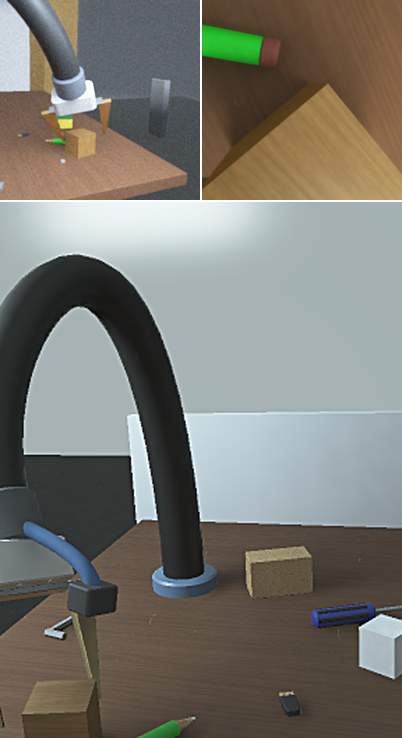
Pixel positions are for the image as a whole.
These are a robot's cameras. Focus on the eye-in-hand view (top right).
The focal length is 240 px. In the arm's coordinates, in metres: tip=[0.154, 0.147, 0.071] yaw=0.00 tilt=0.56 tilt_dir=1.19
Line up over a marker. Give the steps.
Marker: pixel (210, 41)
Going straight down, the gripper lands at: (321, 151)
Error right in the image ≈ -0.055 m
Error up in the image ≈ 0.060 m
Image right, in the arm's axes = (cos(yaw), sin(yaw)) = (cos(0.00), sin(0.00)) = (1.000, 0.000)
Image up, in the arm's axes = (-sin(yaw), cos(yaw)) = (0.000, 1.000)
Move = error right * image right + error up * image up = -0.055 * (1.000, 0.000) + 0.060 * (0.000, 1.000) = (-0.055, 0.060) m
Target = tip + move = (0.154, 0.147) + (-0.055, 0.060) = (0.099, 0.207) m
Distance to move = sqrt((-0.055)^2 + 0.060^2) = 0.081 m
Lined up before the move (within 0.02 m)? 0.081 >= 0.02, so no
